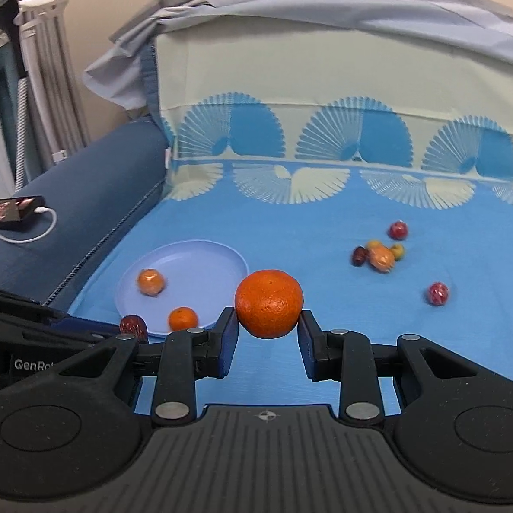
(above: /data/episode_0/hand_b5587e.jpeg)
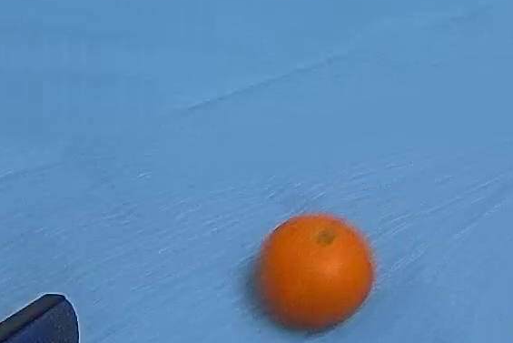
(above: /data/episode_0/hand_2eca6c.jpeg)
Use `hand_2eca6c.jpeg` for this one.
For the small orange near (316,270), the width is 3.9 cm.
